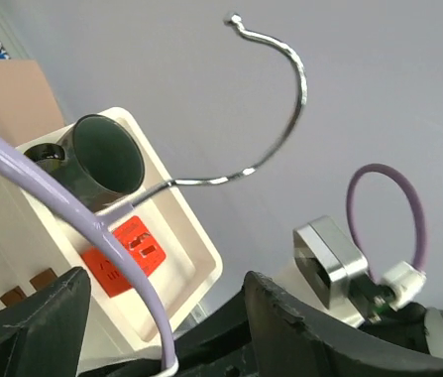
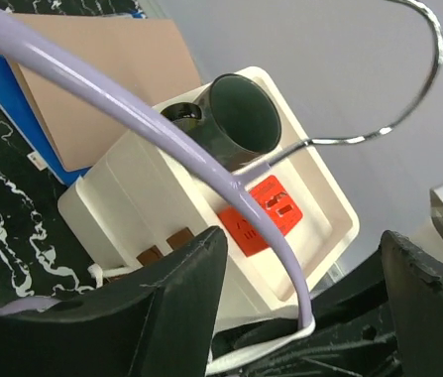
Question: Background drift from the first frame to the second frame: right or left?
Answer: Right.

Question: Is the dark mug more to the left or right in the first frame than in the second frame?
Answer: Left.

